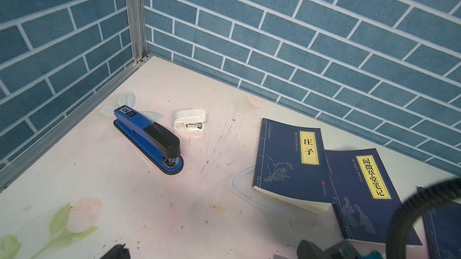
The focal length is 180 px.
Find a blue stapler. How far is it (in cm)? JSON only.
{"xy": [148, 139], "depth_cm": 29.5}
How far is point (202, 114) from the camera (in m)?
0.34
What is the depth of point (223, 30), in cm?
44.8
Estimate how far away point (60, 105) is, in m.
0.36
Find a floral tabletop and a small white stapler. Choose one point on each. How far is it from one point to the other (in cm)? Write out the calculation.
Floral tabletop: pixel (156, 222), depth ~ 25.9 cm
Small white stapler: pixel (189, 119), depth ~ 34.7 cm
Offset in the image plane ~ 15.3 cm
Depth offset = 34.7 - 25.9 = 8.8 cm
Distance = sqrt(offset in the image plane**2 + depth offset**2) = sqrt(15.3**2 + 8.8**2) = 17.7 cm
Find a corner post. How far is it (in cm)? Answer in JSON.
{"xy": [134, 15], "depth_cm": 45.7}
